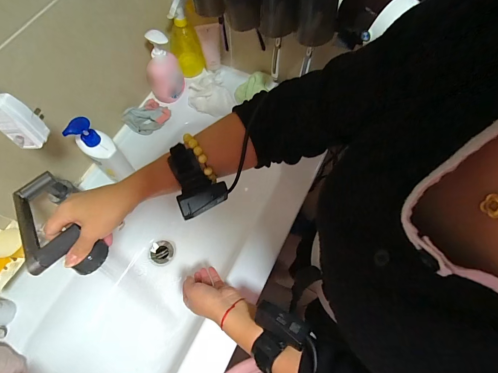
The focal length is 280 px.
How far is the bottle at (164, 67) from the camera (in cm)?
67.6
